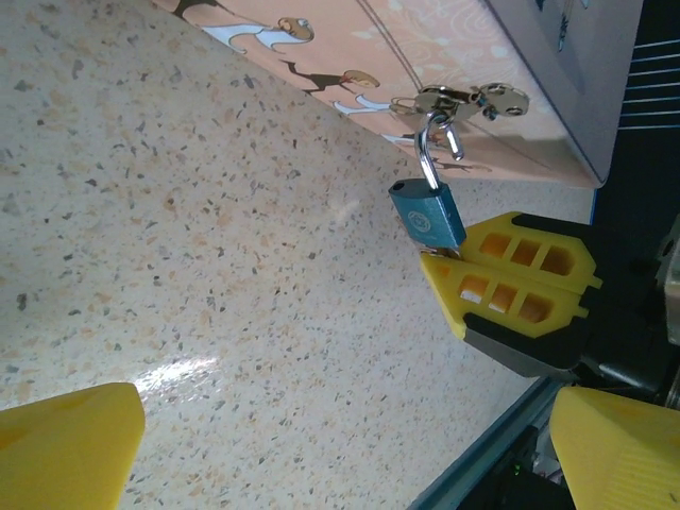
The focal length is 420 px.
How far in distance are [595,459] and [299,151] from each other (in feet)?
0.449

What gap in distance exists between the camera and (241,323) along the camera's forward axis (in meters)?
0.159

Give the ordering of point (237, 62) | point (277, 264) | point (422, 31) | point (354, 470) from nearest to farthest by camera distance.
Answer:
point (422, 31)
point (237, 62)
point (277, 264)
point (354, 470)

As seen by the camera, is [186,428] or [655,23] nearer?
[186,428]

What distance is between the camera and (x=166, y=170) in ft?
0.422

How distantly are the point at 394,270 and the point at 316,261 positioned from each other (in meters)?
0.063

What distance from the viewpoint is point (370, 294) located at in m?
0.218

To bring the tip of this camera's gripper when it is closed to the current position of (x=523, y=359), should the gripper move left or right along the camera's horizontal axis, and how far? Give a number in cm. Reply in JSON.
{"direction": "right", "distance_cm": 6.2}

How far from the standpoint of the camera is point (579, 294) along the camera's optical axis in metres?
0.136

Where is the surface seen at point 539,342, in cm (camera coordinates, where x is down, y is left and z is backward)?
(2.9, -6.6, -13.5)

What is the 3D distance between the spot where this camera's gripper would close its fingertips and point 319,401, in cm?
11.4

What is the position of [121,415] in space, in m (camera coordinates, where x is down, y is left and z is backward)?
(0.034, 0.046, -0.086)

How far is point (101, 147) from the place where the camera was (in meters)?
0.114

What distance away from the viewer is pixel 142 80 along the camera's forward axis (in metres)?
0.119

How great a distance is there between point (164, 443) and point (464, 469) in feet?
0.999

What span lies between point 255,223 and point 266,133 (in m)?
0.034

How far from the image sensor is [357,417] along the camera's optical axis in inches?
8.90

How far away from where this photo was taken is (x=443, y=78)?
12.0cm

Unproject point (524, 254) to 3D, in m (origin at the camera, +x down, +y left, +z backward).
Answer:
(0.000, -0.069, -0.154)

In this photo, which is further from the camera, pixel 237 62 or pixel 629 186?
pixel 629 186

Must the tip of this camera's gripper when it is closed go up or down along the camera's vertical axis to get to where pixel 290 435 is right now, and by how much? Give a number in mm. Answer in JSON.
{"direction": "down", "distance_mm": 48}

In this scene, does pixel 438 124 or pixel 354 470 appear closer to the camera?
pixel 438 124

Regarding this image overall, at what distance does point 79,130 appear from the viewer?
0.360 ft

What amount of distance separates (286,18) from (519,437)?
51.1 centimetres

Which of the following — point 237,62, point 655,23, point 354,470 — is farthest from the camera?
point 655,23

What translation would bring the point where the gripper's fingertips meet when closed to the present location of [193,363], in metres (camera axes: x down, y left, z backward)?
(0.005, 0.053, -0.053)
